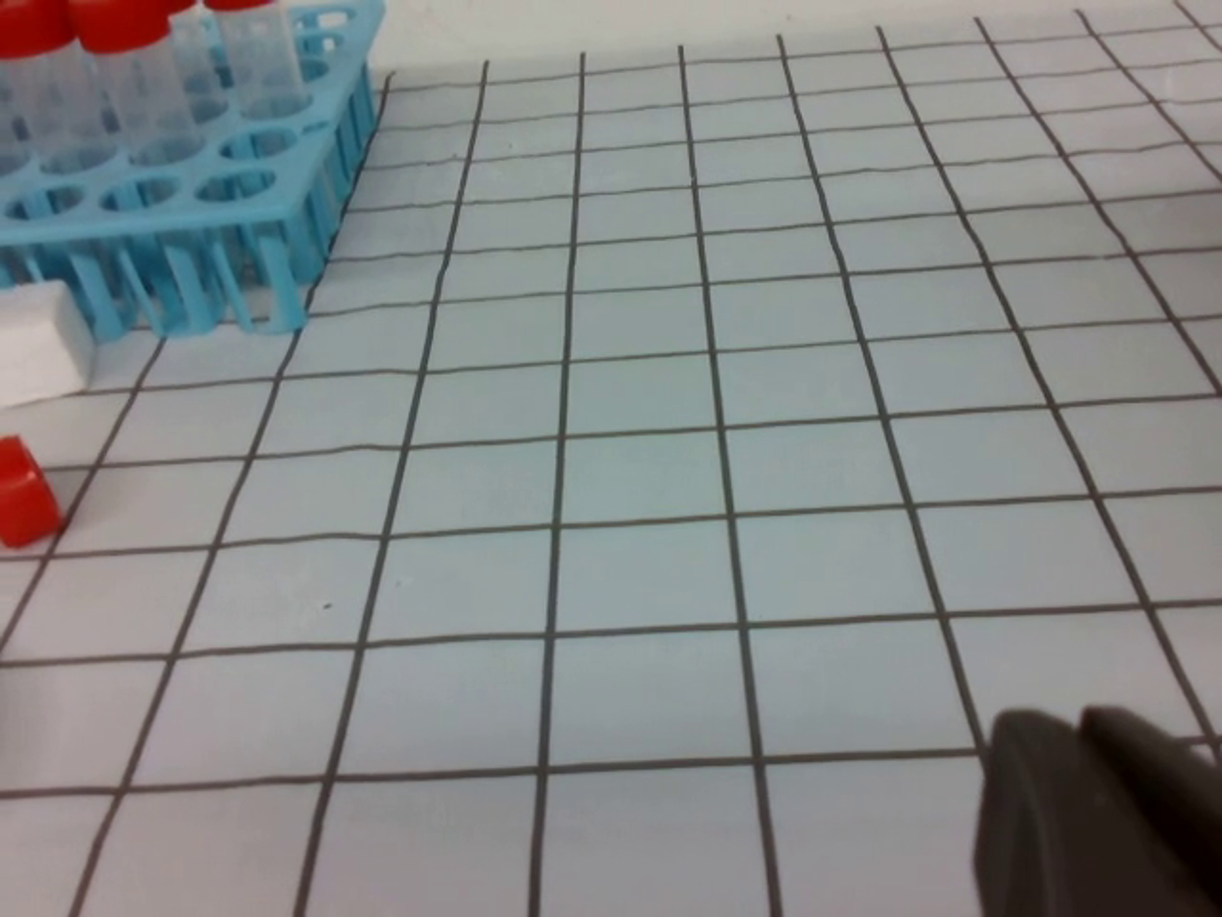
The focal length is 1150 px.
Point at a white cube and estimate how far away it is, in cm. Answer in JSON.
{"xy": [44, 333], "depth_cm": 37.6}
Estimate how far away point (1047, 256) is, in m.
0.411
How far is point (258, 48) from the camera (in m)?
0.417
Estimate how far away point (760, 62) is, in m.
0.556
